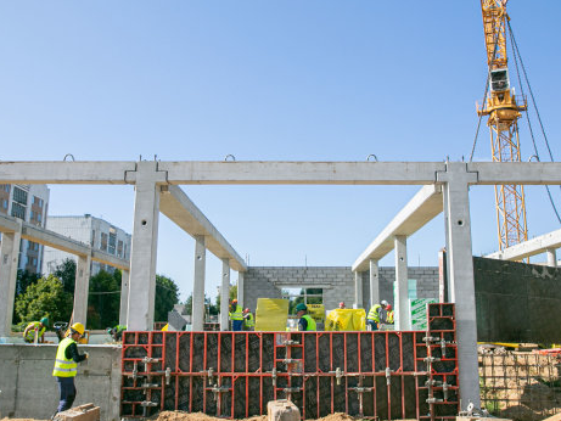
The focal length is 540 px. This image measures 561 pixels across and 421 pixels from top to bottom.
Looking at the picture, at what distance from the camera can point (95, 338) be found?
21.2 m

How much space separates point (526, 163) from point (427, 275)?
686 inches

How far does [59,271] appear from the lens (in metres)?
52.0

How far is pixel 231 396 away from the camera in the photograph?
9714 millimetres

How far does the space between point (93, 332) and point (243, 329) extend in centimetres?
971

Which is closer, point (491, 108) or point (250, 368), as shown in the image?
point (250, 368)

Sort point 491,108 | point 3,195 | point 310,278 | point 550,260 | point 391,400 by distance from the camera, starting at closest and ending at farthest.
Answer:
point 391,400 → point 550,260 → point 310,278 → point 491,108 → point 3,195

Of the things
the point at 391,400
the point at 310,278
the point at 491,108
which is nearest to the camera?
the point at 391,400

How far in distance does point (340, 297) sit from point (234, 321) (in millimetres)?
12405

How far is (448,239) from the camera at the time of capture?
10.5 m

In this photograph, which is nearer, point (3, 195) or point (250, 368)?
point (250, 368)

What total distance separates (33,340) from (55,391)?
6.19 m

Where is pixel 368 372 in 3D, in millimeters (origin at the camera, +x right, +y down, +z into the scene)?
(1562, 2888, 9661)

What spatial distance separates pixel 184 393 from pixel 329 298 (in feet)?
61.1

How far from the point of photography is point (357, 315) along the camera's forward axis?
15.4 metres

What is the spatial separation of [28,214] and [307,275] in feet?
144

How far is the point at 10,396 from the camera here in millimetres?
10097

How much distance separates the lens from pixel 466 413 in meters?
9.18

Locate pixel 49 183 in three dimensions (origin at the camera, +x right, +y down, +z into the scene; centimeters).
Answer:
(-478, -57, 1137)

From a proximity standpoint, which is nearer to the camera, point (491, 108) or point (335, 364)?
point (335, 364)

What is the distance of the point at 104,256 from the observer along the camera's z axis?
85.3 feet

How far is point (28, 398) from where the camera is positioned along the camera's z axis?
10056mm

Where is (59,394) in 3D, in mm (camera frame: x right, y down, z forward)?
(-4004, 3337, 10008)
